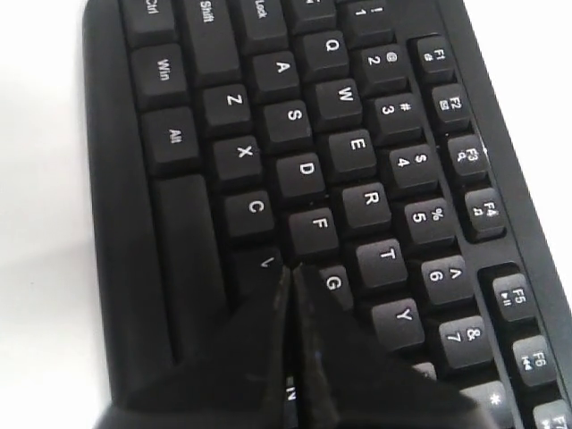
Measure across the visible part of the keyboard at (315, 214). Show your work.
Real span ~ 14.7 cm
Endpoints: (94, 214), (535, 214)
Apparent span = 535 - 94 = 441 px
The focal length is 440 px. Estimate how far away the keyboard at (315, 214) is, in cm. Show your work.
Distance = focal length * real span / apparent span = 440 * 14.7 / 441 = 14.7 cm
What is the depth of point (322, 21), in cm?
15.9
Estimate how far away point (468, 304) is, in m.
0.14
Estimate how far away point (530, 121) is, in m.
0.17
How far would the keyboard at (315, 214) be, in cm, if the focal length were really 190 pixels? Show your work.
Distance = focal length * real span / apparent span = 190 * 14.7 / 441 = 6.3 cm
